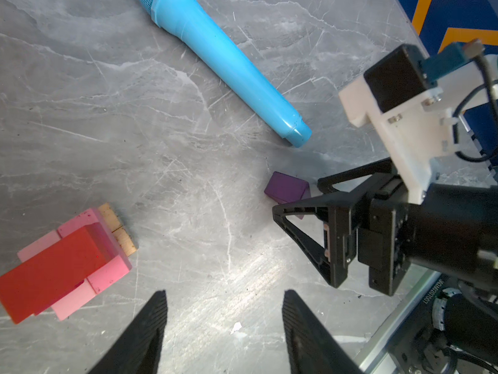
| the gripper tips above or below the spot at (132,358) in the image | Above. |
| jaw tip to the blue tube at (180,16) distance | 0.24 meters. |
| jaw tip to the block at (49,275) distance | 0.12 meters. |
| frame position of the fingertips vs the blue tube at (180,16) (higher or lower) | Lower. |
